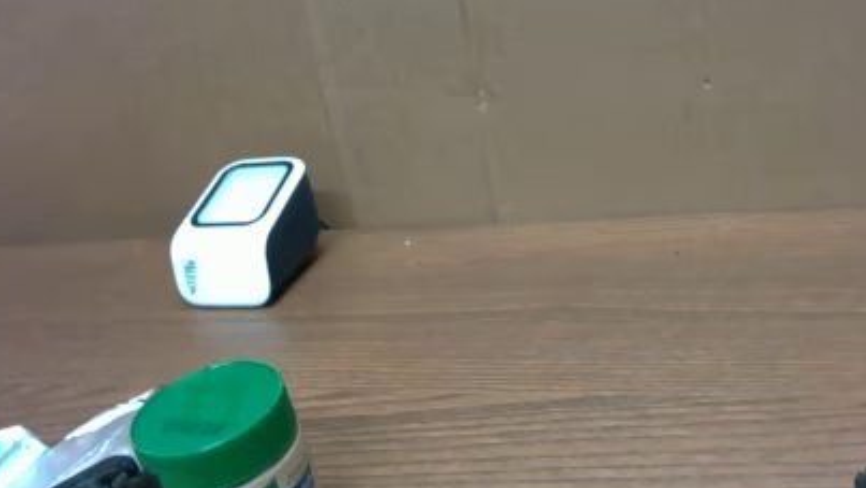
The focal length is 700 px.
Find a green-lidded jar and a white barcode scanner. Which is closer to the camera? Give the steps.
Green-lidded jar: pixel (215, 424), depth ~ 29.2 cm
White barcode scanner: pixel (246, 239), depth ~ 54.4 cm
Comparison: 29.2 < 54.4
Answer: green-lidded jar
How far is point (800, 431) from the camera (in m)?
0.36
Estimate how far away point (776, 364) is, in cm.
41.2
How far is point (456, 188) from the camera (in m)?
0.65
